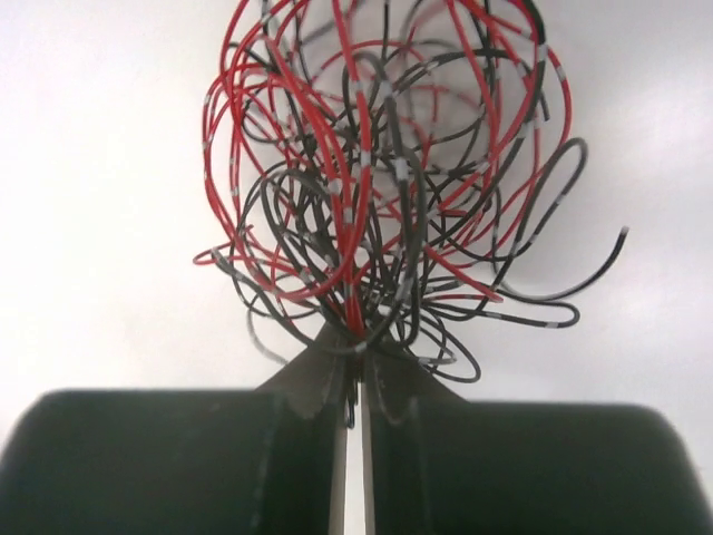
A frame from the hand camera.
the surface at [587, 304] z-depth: 6.8 in
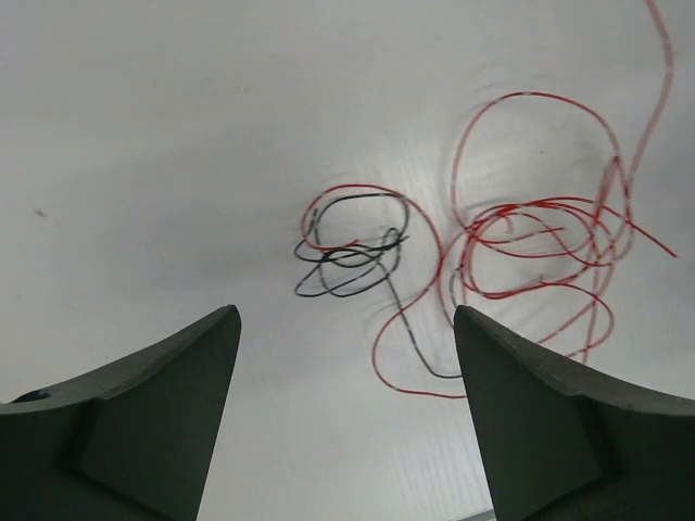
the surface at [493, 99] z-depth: 9.7 in
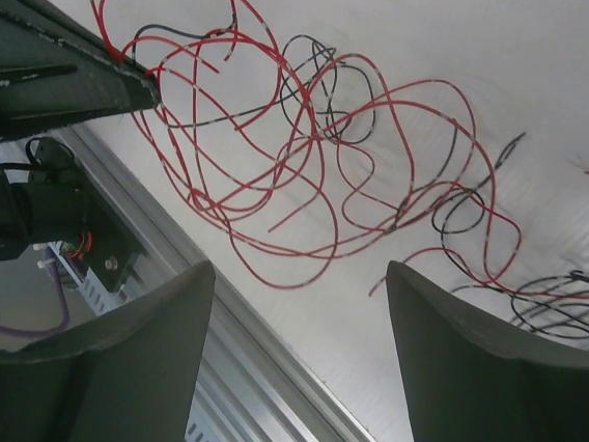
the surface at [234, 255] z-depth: 13.3 in
